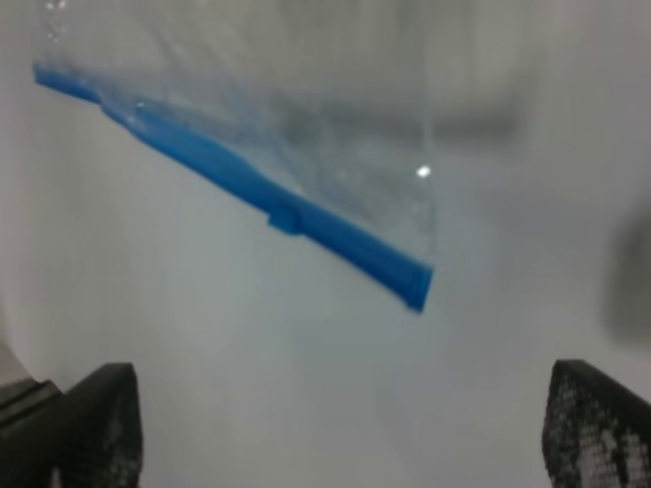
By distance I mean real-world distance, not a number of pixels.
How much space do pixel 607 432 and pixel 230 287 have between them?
0.191 meters

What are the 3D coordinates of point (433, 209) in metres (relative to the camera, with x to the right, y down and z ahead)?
(0.030, -0.010, 0.176)

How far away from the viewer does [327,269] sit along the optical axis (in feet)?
0.708

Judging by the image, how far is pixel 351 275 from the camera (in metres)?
0.207

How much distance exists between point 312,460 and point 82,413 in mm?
164

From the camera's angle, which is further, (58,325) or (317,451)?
(58,325)

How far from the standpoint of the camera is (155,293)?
12.67 inches

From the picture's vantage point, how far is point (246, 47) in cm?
22.4

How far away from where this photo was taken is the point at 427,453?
0.195 meters

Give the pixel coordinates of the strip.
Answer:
[235, 178]

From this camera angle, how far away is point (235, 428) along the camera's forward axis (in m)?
0.289

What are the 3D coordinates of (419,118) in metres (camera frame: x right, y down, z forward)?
(0.026, -0.036, 0.174)

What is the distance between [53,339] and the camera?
466 mm

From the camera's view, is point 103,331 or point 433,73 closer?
point 433,73

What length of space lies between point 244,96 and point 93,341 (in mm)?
243

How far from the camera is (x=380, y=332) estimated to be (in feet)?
0.658

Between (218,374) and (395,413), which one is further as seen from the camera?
(218,374)
